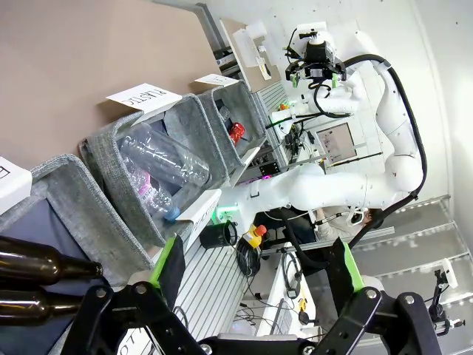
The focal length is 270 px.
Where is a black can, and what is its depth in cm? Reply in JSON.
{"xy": [217, 236], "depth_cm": 85.9}
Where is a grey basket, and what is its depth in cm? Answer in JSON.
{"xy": [237, 97], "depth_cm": 87.8}
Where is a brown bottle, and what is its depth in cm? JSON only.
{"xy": [30, 262], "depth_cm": 24.4}
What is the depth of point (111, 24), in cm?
51.1
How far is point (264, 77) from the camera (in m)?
1.98
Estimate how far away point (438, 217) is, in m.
3.02
